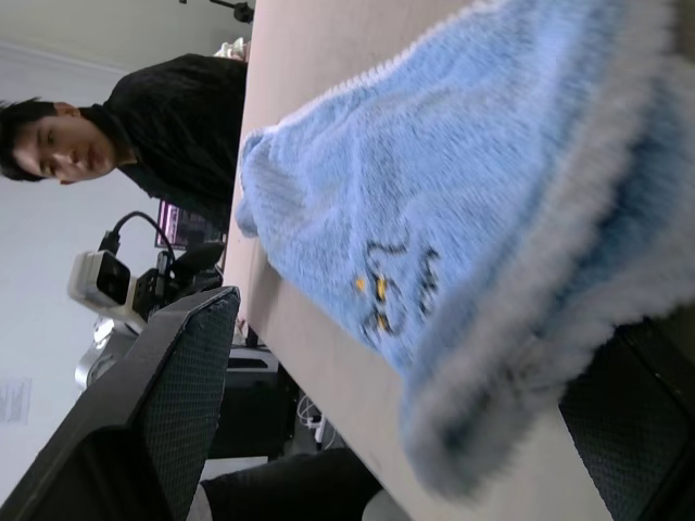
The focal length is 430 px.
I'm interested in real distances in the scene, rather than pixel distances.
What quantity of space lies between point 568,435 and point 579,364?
16mm

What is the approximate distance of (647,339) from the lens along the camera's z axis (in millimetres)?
65

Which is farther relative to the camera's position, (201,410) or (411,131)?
(411,131)

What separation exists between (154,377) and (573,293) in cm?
6.5

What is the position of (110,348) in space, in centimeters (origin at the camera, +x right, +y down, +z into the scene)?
(-23.9, 9.2, 43.8)

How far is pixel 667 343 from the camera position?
6.5cm

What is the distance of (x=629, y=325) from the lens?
66 millimetres

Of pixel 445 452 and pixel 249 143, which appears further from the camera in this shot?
pixel 249 143

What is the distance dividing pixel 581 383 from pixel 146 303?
0.38 metres

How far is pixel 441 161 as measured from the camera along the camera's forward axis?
0.10m

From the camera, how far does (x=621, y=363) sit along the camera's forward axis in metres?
0.06

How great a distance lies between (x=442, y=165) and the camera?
0.10 meters

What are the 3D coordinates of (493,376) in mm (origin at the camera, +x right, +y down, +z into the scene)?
(24, 18, 66)

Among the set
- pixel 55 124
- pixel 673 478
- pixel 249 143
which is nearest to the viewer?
pixel 673 478

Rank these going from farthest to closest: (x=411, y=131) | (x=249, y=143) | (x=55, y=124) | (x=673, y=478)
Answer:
(x=55, y=124) > (x=249, y=143) > (x=411, y=131) > (x=673, y=478)

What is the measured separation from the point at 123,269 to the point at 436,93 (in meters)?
0.35

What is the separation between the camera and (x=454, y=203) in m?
0.09

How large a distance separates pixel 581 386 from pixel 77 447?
0.08 m

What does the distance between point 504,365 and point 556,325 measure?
1.1cm

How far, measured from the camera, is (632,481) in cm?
6.4

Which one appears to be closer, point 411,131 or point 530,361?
point 530,361

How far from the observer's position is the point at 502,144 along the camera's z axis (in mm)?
84

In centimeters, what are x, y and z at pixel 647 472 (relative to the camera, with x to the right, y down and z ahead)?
(4.5, 3.1, 6.1)
